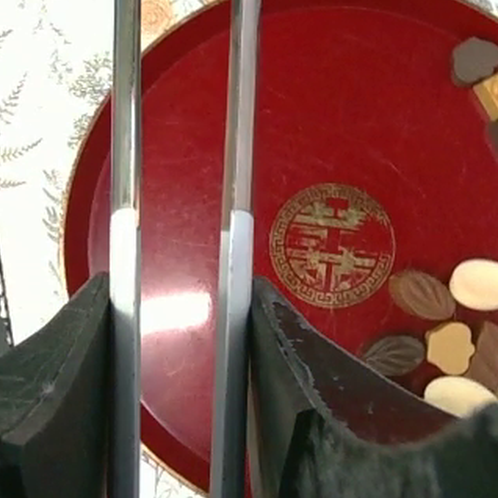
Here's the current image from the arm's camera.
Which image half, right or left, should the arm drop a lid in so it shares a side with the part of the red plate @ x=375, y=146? Right.
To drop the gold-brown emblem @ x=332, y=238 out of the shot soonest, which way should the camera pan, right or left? Left.
